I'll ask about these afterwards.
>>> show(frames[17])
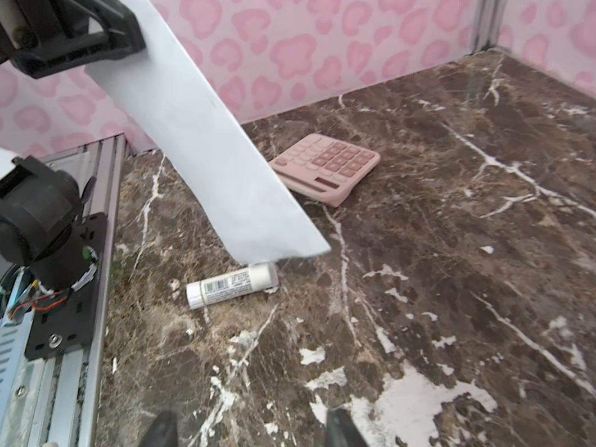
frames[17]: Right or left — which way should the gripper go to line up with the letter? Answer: left
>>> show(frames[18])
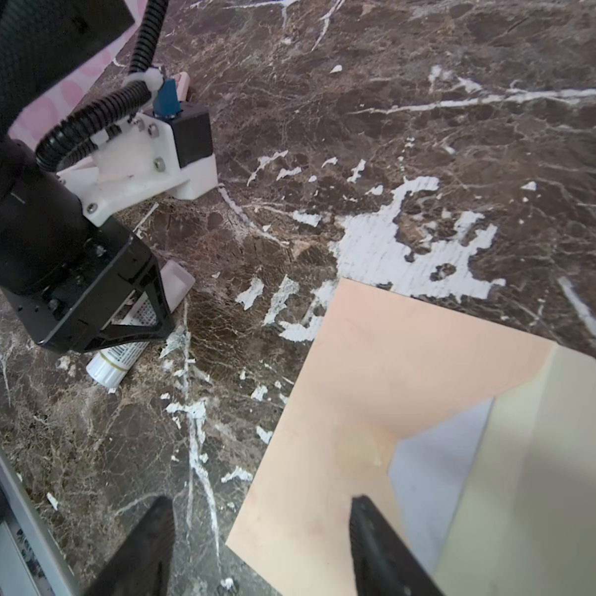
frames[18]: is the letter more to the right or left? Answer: right
